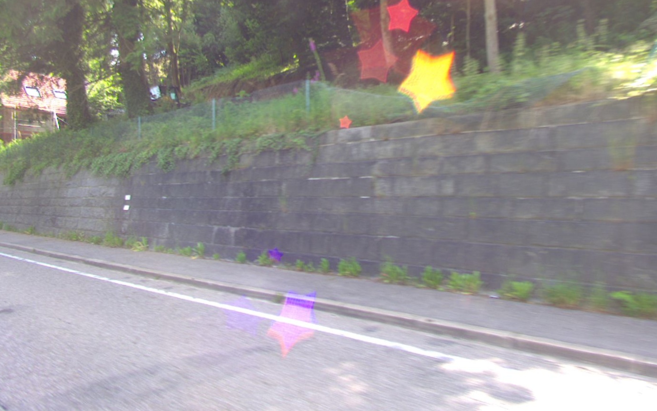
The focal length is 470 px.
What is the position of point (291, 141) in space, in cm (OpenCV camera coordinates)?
(-71, -118, 882)

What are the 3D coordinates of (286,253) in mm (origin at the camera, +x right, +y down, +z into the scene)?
(-757, 828, 8476)

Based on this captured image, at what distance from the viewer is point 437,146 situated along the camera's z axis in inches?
275

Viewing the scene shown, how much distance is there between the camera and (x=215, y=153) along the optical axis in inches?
400

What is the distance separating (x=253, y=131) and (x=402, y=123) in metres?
3.44

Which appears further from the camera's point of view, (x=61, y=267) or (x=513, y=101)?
(x=61, y=267)

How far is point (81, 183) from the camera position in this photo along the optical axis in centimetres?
1453

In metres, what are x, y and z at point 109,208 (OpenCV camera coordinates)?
(-6.11, 0.08, 12.94)

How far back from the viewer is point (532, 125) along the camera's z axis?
624 cm

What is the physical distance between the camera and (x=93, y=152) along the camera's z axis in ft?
47.4

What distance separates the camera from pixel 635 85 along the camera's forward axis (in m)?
5.67

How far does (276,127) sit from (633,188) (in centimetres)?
598

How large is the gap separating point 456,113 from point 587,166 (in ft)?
6.18

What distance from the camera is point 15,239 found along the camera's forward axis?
16.8 m

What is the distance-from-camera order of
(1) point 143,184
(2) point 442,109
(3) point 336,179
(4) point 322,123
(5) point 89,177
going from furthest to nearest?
(5) point 89,177 > (1) point 143,184 > (4) point 322,123 > (3) point 336,179 > (2) point 442,109

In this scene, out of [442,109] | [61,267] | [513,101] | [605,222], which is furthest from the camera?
[61,267]

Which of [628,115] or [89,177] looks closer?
[628,115]

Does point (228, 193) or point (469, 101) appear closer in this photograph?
point (469, 101)

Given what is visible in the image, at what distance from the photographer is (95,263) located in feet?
33.5

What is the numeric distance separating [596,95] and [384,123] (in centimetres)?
303

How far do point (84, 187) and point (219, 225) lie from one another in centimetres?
709

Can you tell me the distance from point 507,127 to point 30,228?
55.2 feet

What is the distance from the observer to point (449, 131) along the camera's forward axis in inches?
272
